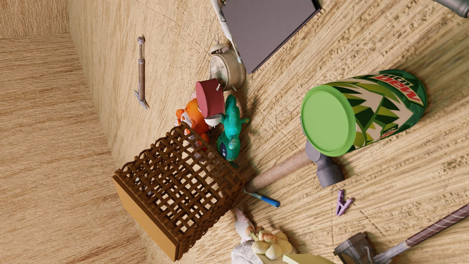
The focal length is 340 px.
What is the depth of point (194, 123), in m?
0.90
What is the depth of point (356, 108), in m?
0.37
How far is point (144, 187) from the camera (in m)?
1.79
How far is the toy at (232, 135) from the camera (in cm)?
79.7
